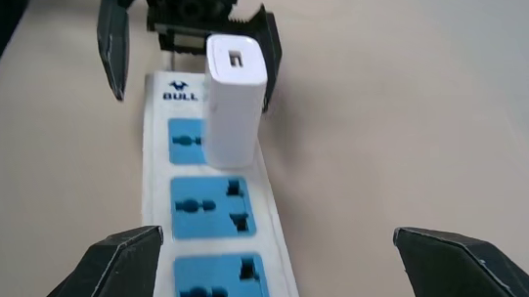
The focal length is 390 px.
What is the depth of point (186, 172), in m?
0.186
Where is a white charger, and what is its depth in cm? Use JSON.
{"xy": [235, 63], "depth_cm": 16.6}
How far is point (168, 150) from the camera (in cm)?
19.2
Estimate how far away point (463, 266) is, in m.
0.075
